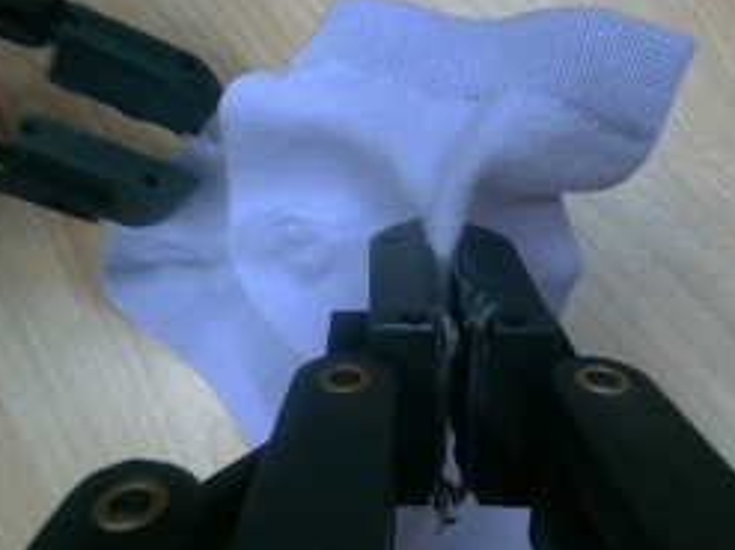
(1) how far is it the sock near (441, 117) to the spot at pixel (516, 81)
Solution: 0.012 m
(2) how far away is the spot at pixel (141, 298) from the spot at pixel (266, 7)
Solution: 0.097 m
(3) Is the gap between the camera and the spot at pixel (25, 328) smaller than 0.3 m?
Solution: yes
(4) Estimate how far the spot at pixel (25, 328) lies from the spot at pixel (313, 340) in the physical scene.
Solution: 0.104 m
(5) The spot at pixel (313, 340) vs the spot at pixel (516, 81), which is nearer the lens?
Solution: the spot at pixel (516, 81)
(6) Does the sock near (441, 117) lie beyond 0.07 m of the camera?
Solution: yes
(7) what is distance between the spot at pixel (215, 96) and the spot at pixel (554, 480)
Solution: 0.133 m
(8) Does the camera see the spot at pixel (141, 298) at a greater distance than the spot at pixel (554, 480)?
Solution: yes
